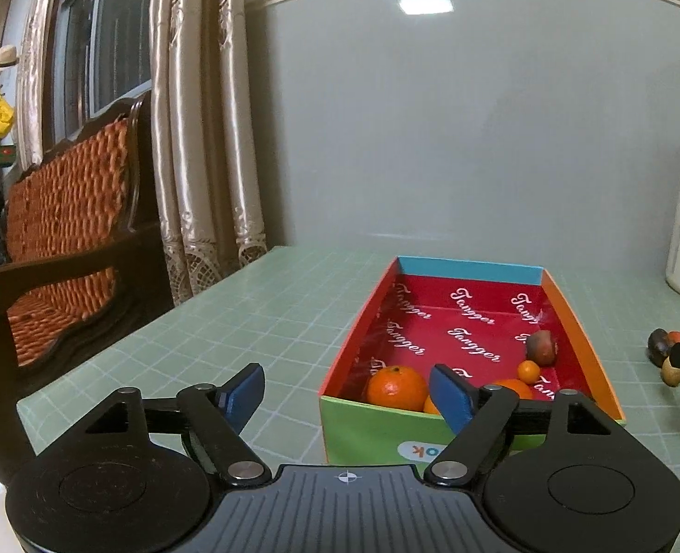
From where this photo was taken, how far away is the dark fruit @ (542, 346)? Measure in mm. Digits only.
247
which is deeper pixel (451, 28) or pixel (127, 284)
pixel (127, 284)
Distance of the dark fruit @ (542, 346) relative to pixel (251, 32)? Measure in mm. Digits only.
769
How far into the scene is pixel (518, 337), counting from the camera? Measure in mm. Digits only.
305
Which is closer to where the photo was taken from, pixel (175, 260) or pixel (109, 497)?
pixel (109, 497)
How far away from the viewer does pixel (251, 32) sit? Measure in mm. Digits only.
595
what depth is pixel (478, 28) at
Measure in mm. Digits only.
435
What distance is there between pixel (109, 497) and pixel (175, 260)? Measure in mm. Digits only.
653
